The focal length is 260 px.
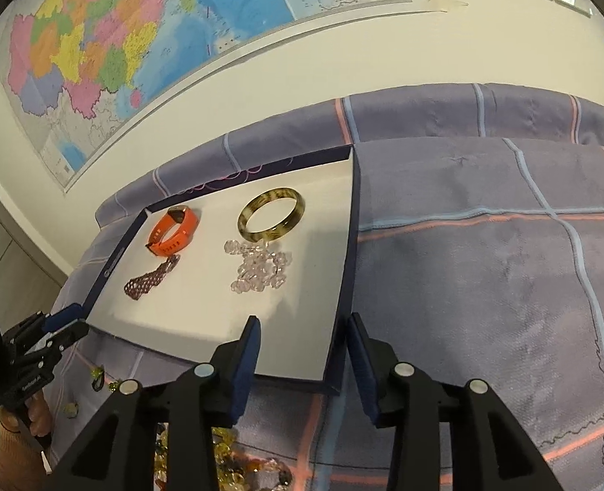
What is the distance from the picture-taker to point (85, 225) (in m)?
0.631

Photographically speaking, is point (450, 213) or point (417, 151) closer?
point (450, 213)

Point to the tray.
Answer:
(352, 246)

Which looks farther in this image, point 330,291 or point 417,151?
point 417,151

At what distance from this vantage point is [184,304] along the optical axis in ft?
0.622

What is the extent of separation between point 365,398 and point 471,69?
1.107 feet

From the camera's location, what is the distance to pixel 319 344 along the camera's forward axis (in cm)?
12.9

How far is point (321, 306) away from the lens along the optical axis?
14.5 centimetres

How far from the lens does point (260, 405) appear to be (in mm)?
119

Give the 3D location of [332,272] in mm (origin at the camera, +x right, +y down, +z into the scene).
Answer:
(19, 17, 158)

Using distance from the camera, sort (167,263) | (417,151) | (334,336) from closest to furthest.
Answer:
(334,336) < (417,151) < (167,263)

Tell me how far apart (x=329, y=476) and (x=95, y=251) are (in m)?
0.518

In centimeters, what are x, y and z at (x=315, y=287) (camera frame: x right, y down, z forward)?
(0.8, 2.6, 15.6)

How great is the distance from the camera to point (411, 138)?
0.228m

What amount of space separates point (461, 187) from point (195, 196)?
283 millimetres

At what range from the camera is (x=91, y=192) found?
0.499 m

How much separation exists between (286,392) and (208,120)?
1.177 feet

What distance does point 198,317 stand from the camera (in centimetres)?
17.5
